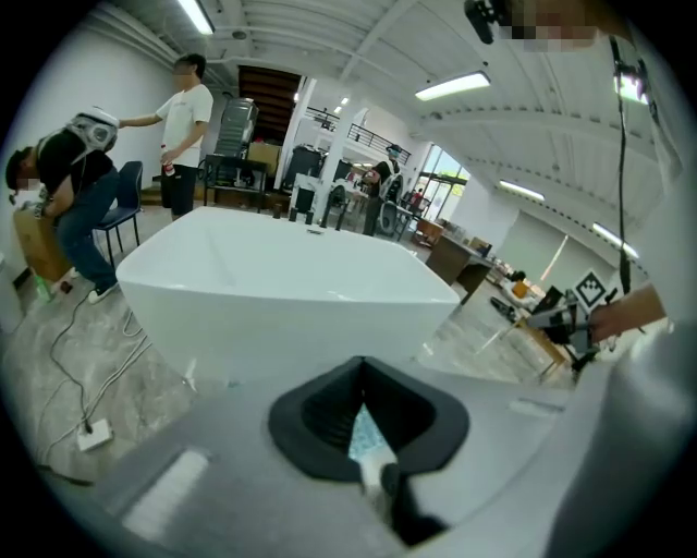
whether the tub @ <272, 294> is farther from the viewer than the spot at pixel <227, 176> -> No.
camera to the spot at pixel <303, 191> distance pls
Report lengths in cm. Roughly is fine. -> 258 cm.
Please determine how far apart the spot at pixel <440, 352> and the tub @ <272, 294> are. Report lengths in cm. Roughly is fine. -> 143 cm.
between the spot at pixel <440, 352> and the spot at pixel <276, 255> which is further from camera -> The spot at pixel <440, 352>.
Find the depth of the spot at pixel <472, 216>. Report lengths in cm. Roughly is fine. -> 551 cm.
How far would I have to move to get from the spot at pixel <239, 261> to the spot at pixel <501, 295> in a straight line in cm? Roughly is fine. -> 580 cm.
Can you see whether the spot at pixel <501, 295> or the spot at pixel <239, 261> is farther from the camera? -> The spot at pixel <501, 295>.
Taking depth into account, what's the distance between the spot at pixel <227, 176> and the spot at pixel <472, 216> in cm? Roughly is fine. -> 771 cm.
